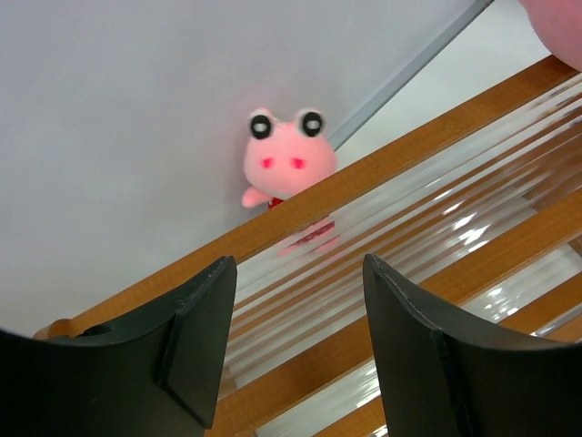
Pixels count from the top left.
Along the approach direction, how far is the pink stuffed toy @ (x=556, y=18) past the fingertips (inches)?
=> 4.8 in
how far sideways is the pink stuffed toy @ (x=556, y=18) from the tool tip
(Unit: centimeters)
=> 13.7 cm to the right
